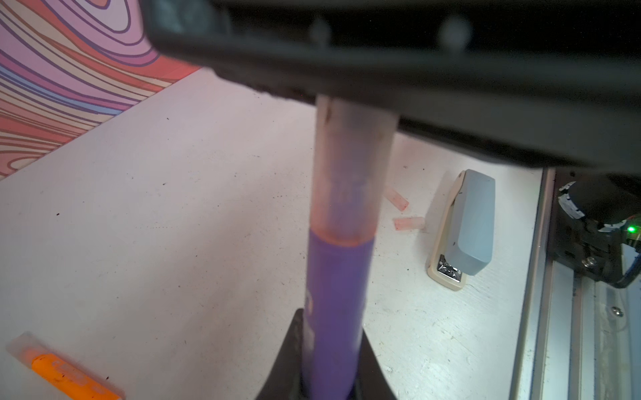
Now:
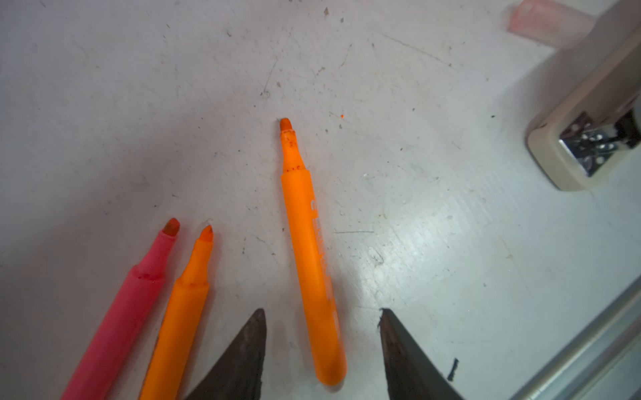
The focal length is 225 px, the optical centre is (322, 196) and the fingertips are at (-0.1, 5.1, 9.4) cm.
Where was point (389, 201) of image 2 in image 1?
[381, 333]
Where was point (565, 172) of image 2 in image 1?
[450, 283]
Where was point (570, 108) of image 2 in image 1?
[435, 254]
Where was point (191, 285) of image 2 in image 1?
out of view
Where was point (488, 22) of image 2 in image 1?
[387, 230]
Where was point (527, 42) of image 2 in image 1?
[406, 231]
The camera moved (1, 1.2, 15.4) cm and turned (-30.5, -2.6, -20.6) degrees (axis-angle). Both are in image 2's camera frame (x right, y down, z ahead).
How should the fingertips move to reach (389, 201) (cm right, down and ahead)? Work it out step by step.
Same point in image 1: (381, 333)
Lens distortion: small, but non-square pixels can throw off triangulation
Estimated depth ≈ 12.0 cm
Right of the camera = (x − centre x) × depth / focal length = (389 − 322) × 12.0 / 225 = 3.6 cm
Down from the camera = (y − centre y) × depth / focal length = (201 − 196) × 12.0 / 225 = 0.3 cm
Offset = (right, down, depth) − fingertips = (3.6, 0.3, 12.0) − (-0.1, 5.1, 9.4) = (3.7, -4.8, 2.6) cm
Between the fingers? no
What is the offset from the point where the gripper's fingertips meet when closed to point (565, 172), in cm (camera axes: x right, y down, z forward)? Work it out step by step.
Same point in image 1: (450, 283)
Lens distortion: small
Corrected for the turn = (450, 283) rotated by (30.5, 2.6, 20.6) degrees = (434, 200)
Shift in x = 434 − 565 = -131 px
Pixels from centre = 434 − 322 = 112 px
Depth = (focal length × move right − pixels from centre × move ahead) / shift = (225 × 1 − 112 × 15.4) / (-131) = (225 − 1724.8) / (-131) = -1499.8 / (-131) = 11.4 cm
Right of the camera = (x − centre x) × depth / focal length = (565 − 322) × 11.4 / 225 = 12.3 cm
Down from the camera = (y − centre y) × depth / focal length = (172 − 196) × 11.4 / 225 = -1.2 cm
Offset = (right, down, depth) − fingertips = (12.3, -1.2, 11.4) − (-0.1, 5.1, 9.4) = (12.4, -6.3, 2.0) cm
Between the fingers? no
